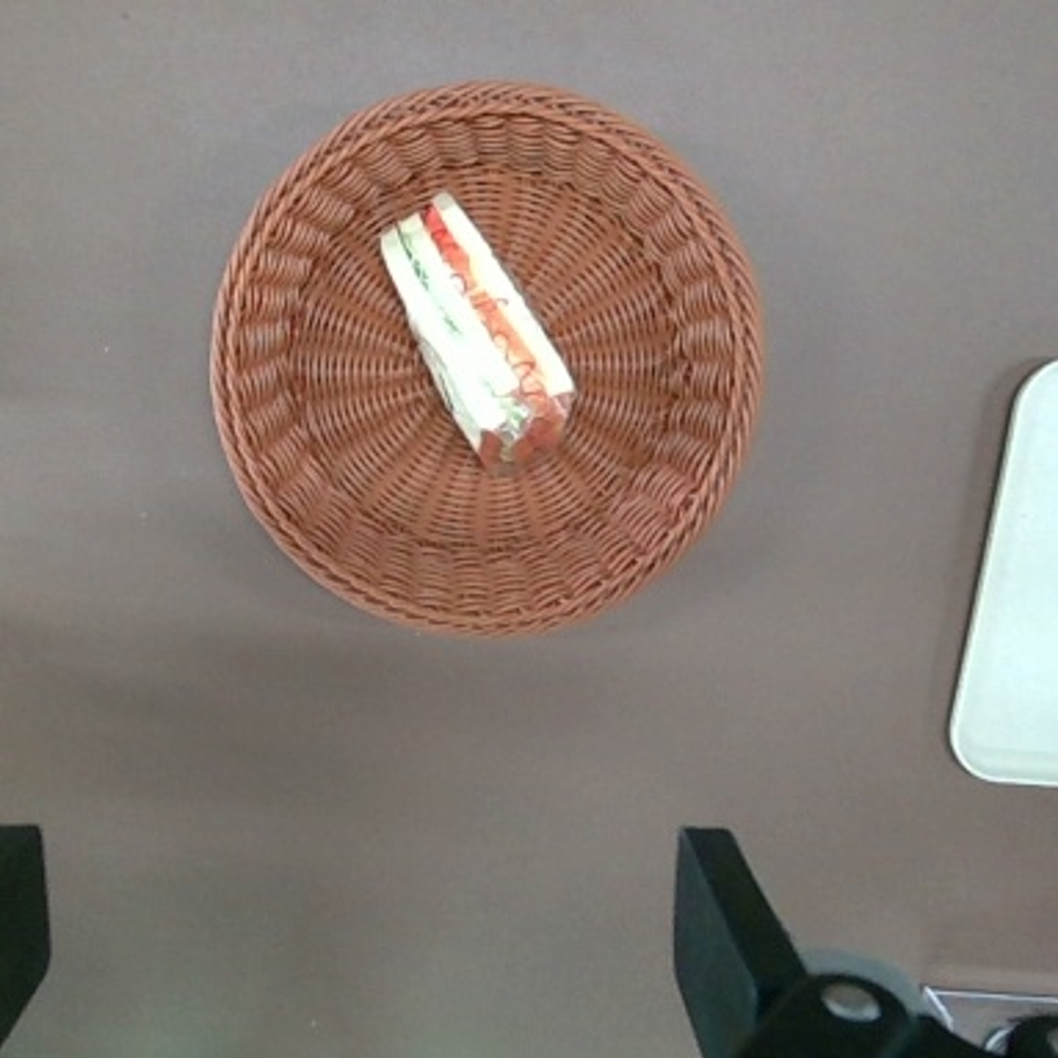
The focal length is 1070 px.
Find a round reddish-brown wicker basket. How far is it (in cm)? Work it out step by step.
Position in the image: (360, 473)
Opposite edges: (486, 84), (486, 633)
Size in the image = 633 - 84 = 549 px
Physical size ≈ 28.9 cm
Depth = focal length * physical size / size in the image = 1070 * 28.9 / 549 = 56.3 cm
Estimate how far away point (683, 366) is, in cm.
60.2
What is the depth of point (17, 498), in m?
0.636
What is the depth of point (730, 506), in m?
0.640
